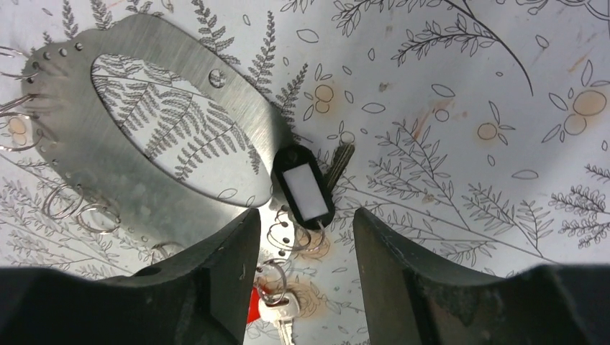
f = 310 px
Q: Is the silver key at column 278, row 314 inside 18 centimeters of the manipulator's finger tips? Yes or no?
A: Yes
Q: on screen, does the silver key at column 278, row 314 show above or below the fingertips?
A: Below
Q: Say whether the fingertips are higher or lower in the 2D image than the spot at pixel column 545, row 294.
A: Higher
